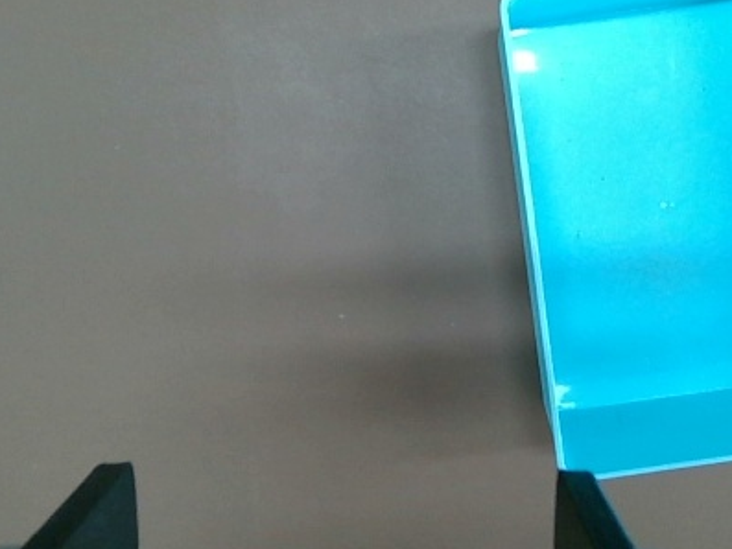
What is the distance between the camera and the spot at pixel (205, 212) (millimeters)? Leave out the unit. 559
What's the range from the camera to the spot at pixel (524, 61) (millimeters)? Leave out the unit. 522
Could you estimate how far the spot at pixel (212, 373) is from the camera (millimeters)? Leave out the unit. 580
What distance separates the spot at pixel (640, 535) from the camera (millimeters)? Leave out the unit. 578
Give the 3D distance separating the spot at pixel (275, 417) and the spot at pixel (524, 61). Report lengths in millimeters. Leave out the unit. 339
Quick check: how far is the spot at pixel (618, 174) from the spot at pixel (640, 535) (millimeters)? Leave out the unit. 292
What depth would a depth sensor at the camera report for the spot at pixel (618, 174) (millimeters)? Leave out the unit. 531
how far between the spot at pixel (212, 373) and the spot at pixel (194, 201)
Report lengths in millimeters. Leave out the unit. 137
